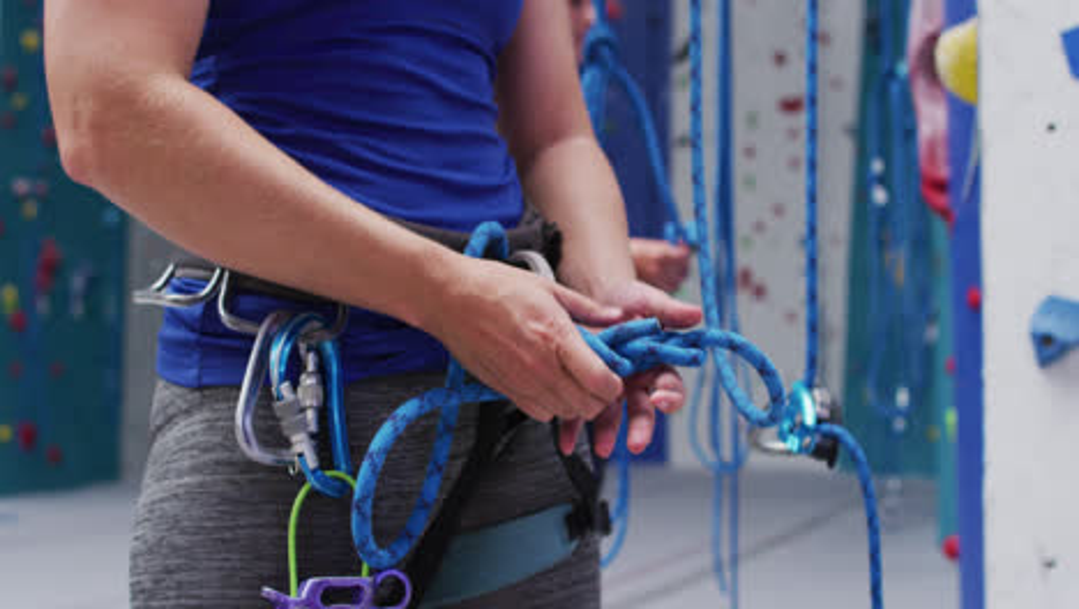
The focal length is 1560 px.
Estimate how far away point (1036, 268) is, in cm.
91.9
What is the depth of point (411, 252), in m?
0.940
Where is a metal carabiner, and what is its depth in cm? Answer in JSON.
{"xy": [254, 391], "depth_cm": 101.9}
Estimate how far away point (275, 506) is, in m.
1.044
